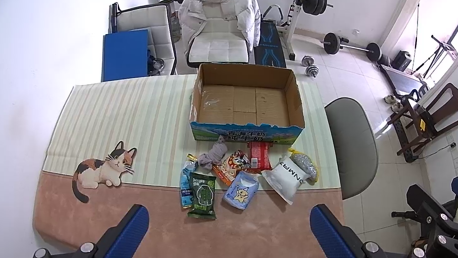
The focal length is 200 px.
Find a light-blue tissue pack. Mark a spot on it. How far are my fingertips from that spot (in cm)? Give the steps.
Where the fingertips would meet: pixel (229, 196), depth ≈ 13.1 cm
Light-blue tissue pack: pixel (240, 190), depth ≈ 55.1 cm
Forward = object depth - fingertip depth = 55.1 - 13.1 = 42.0 cm
Right of the fingertips ≈ 3.3 cm
Down from the fingertips ≈ 9.5 cm
Distance = √(forward² + right² + down²) = √(42.0² + 3.3² + 9.5²) = 43.2 cm
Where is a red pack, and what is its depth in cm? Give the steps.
Location: (259, 154)
Edges: (259, 142), (259, 172)
Size in pixels = 172 - 142 = 30 px
Actual size ≈ 9.6 cm
Depth = focal length × actual size / size in pixels = 200 × 9.6 / 30 = 64.0 cm
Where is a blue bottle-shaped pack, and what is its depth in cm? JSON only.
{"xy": [185, 183], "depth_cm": 55.6}
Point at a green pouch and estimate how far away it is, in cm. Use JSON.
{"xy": [201, 196], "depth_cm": 53.5}
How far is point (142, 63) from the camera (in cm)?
108.2
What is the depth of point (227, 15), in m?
1.268
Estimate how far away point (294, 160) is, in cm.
59.7
